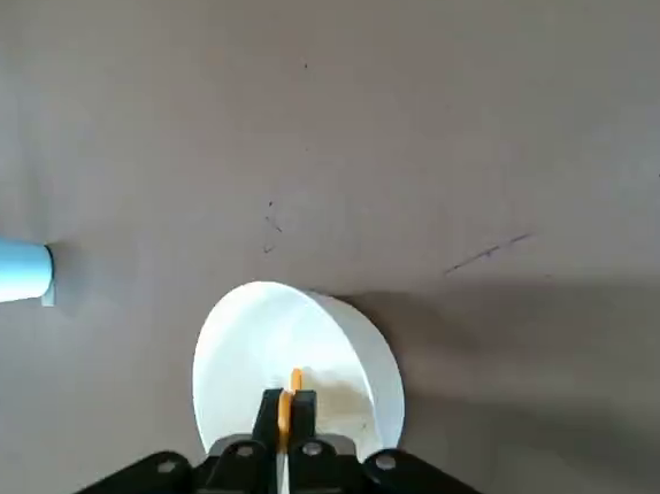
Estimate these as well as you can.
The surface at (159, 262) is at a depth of 13.5 inches.
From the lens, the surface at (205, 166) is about 12.2 inches away.
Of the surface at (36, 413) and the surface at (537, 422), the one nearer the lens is the surface at (537, 422).
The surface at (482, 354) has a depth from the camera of 7.7 inches.
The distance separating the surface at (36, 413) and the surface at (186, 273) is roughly 13.3 inches.
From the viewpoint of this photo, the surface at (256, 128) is 10.9 inches away.
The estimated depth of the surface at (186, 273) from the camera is 12.7 inches.
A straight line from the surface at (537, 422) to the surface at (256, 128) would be 8.6 inches long.
